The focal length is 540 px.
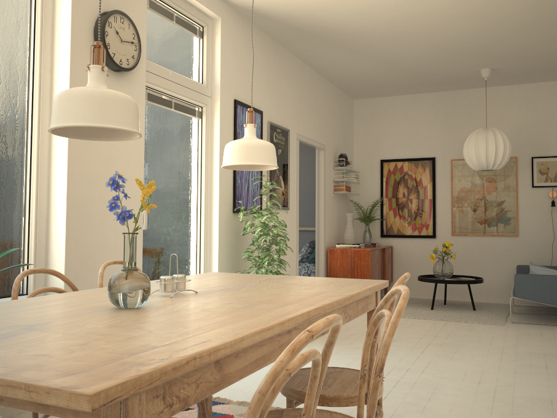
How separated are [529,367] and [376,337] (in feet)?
8.65

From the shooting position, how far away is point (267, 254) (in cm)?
458

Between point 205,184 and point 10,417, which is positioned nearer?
point 10,417

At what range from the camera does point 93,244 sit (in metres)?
3.21

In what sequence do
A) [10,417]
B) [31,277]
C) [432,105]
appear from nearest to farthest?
[10,417], [31,277], [432,105]

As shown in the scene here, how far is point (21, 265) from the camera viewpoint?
2559mm

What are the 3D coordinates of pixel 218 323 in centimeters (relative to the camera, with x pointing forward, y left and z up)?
(131, 14, -27)

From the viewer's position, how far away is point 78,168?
3104 mm

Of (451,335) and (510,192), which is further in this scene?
(510,192)

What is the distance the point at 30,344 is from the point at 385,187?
717cm

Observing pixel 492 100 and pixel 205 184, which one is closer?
pixel 205 184

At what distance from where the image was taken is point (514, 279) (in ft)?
18.4

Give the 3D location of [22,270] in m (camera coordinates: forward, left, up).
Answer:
(2.97, 1.39, -0.33)

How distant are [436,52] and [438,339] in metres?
3.08

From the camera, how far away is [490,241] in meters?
7.33

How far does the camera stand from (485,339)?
489 cm

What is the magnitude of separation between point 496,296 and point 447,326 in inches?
85.2

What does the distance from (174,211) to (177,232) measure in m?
0.17

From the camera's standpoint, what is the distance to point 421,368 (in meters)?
3.85

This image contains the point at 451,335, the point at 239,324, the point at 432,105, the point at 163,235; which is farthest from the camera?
the point at 432,105

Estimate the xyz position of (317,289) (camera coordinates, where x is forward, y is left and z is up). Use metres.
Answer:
(2.03, -0.15, -0.30)

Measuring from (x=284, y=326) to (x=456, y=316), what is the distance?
5.10 metres

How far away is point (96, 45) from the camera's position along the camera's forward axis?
4.55ft
